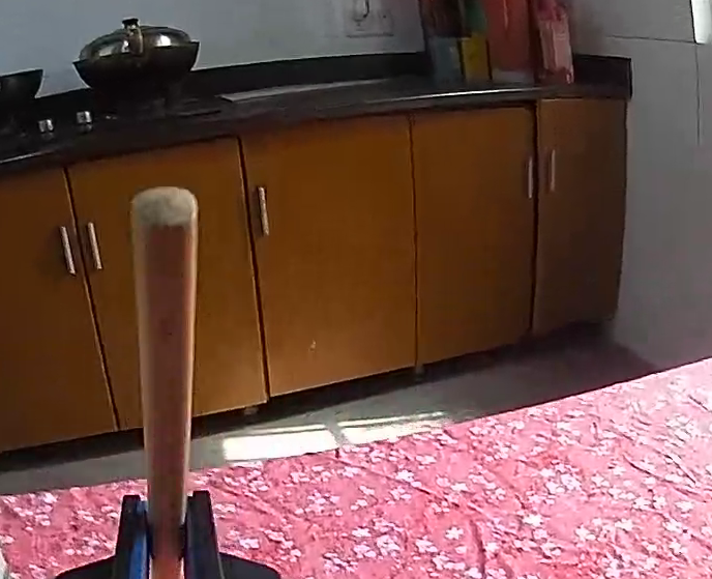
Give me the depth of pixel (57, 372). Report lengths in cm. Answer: 134.3
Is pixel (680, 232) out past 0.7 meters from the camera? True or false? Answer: true
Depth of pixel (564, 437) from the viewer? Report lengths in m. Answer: 0.461
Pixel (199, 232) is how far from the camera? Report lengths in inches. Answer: 54.1
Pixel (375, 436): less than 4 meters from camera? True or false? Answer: true
